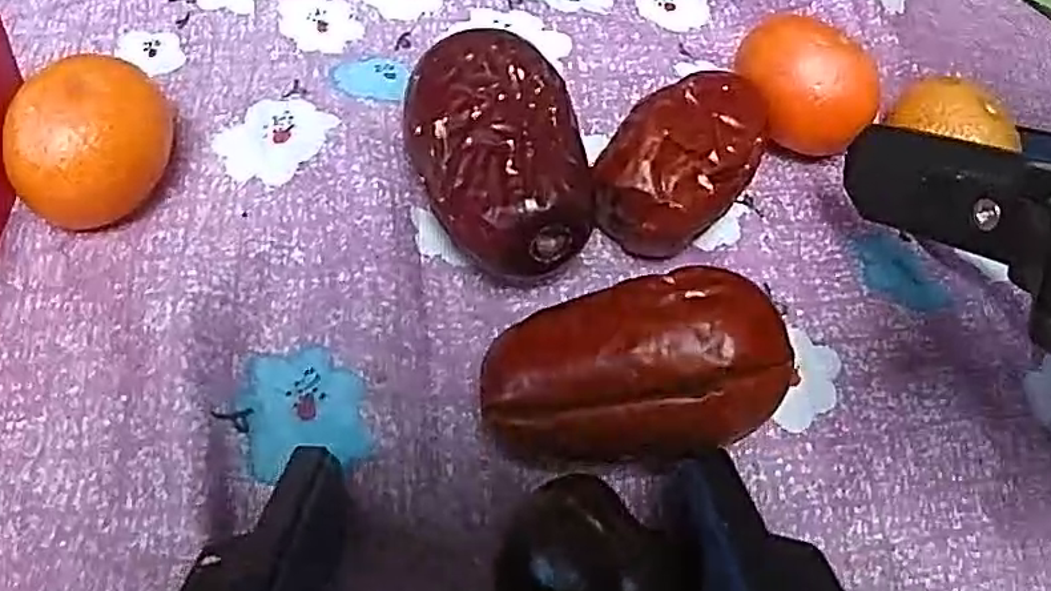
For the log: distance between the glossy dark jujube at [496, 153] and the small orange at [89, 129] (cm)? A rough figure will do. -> 8
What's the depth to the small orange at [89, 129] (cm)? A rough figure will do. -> 14
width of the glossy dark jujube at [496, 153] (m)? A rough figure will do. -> 0.03
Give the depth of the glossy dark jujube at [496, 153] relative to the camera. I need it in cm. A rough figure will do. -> 14
